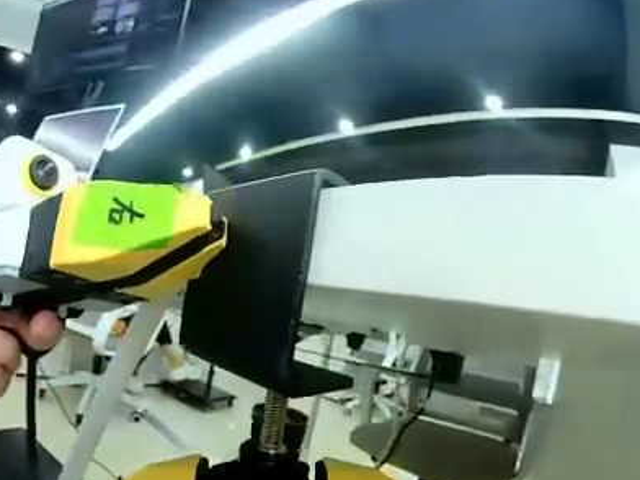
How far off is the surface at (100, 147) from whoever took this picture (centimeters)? Approximately 69.8cm
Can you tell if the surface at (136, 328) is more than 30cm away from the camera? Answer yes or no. Yes
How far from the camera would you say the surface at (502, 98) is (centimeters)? Approximately 271.2cm
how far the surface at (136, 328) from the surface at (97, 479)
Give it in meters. Approximately 0.682m
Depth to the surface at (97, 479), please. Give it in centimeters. Approximately 73.3cm
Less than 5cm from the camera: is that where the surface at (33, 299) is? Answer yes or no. No
